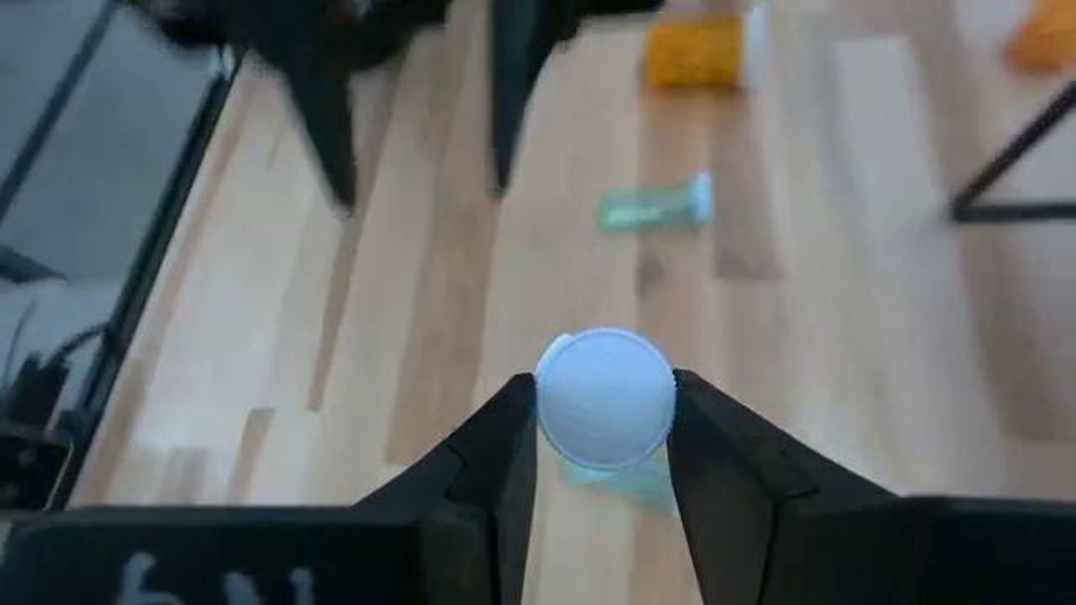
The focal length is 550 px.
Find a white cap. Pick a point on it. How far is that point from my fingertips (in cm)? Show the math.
Where the fingertips would meet: at (598, 399), depth ≈ 10.9 cm
White cap: at (602, 372), depth ≈ 10.2 cm
Ahead = object depth − fingertip depth = 10.2 − 10.9 = -0.7 cm
Right of the fingertips ≈ 0.0 cm
Down from the fingertips ≈ -0.6 cm
Total distance = √(ahead² + right² + down²) = √((-0.7)² + 0.0² + (-0.6)²) = 0.9 cm
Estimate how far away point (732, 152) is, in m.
0.343
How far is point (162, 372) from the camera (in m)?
0.335
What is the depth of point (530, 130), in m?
0.372
